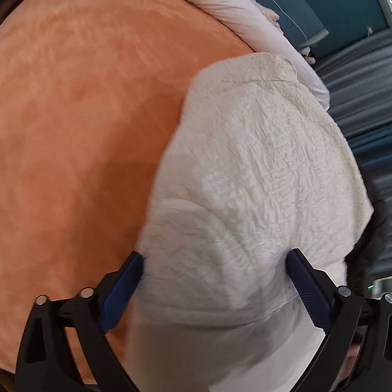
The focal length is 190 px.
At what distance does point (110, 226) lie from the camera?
0.154 metres

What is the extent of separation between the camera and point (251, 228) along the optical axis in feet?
0.328

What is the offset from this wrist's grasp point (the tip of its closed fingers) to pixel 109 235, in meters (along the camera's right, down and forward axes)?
(-0.090, -0.006, 0.022)

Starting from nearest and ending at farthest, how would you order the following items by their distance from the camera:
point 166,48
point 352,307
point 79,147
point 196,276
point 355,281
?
point 352,307 < point 196,276 < point 79,147 < point 166,48 < point 355,281

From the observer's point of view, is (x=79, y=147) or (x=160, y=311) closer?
(x=160, y=311)

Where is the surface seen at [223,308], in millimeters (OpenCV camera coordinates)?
(14, 62, 89)

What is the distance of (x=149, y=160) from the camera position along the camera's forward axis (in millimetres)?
197

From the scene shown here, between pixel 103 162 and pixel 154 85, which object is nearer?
pixel 103 162

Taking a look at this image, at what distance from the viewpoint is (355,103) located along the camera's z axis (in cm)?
108.2

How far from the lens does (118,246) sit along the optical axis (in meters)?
0.152

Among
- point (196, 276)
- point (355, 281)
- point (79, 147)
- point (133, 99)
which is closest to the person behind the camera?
point (196, 276)

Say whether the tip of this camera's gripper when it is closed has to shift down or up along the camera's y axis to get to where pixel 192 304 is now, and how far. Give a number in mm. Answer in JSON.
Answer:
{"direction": "down", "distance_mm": 20}

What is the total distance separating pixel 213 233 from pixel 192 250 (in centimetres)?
1.5

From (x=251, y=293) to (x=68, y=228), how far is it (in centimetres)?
14.7

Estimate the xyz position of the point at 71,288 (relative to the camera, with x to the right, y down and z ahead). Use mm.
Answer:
(-106, 73, 115)

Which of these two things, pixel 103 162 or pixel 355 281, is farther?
pixel 355 281

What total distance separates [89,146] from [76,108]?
53 mm

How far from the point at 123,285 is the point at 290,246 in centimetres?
10.4

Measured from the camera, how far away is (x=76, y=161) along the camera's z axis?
0.148 meters

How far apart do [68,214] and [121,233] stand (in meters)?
0.052

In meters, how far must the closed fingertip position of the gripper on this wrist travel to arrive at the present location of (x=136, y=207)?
0.089

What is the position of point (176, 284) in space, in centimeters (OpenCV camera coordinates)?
(-1.2, 4.8, 9.4)

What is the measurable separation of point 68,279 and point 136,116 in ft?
0.610

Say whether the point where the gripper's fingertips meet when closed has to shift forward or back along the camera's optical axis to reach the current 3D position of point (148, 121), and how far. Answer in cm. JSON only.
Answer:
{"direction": "forward", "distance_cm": 8.3}

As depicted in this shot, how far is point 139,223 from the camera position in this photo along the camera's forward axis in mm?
172

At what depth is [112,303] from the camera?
0.071 m

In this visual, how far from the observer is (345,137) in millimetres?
1183
